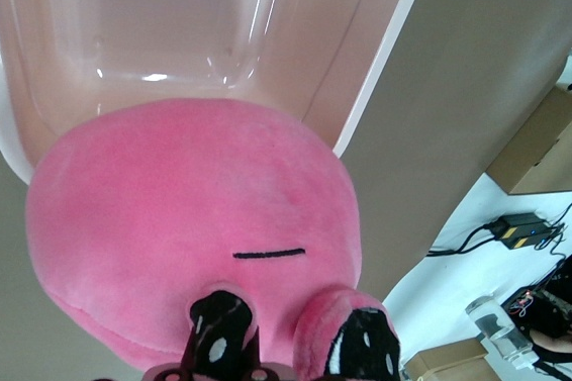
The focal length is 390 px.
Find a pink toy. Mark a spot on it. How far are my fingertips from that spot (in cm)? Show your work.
Where the fingertips would meet: at (225, 345), depth ~ 16.4 cm
Pink toy: at (171, 201), depth ~ 16.2 cm
Forward = object depth - fingertip depth = 16.2 - 16.4 = -0.2 cm
Right of the fingertips ~ -2.2 cm
Down from the fingertips ~ -6.0 cm
Distance = sqrt(forward**2 + right**2 + down**2) = sqrt((-0.2)**2 + (-2.2)**2 + (-6.0)**2) = 6.4 cm
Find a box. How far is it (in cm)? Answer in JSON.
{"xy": [535, 163], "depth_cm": 58.3}
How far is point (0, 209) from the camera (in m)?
0.407
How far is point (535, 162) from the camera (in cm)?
58.3
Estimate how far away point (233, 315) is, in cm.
12.9
